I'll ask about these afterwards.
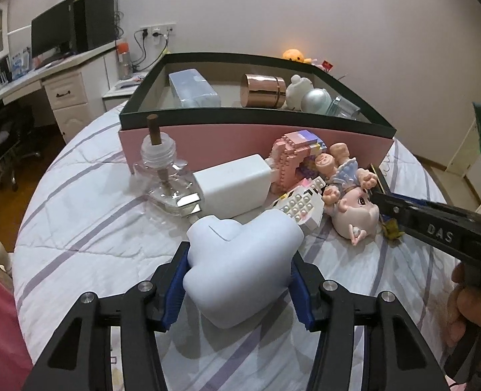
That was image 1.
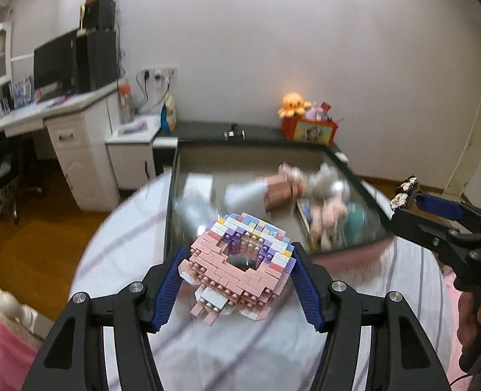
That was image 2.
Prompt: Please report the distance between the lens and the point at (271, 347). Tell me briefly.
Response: About 0.156 m.

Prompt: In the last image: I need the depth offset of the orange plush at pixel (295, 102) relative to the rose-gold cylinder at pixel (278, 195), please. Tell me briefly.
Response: Estimated 0.846 m.

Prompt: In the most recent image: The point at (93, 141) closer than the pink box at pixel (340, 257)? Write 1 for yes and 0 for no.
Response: 0

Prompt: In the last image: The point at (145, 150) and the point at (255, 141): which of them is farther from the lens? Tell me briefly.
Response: The point at (145, 150), by depth.

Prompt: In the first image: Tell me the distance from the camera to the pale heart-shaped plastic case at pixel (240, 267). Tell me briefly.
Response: Roughly 0.078 m from the viewpoint.

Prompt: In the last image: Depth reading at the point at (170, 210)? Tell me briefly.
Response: 0.203 m or so.

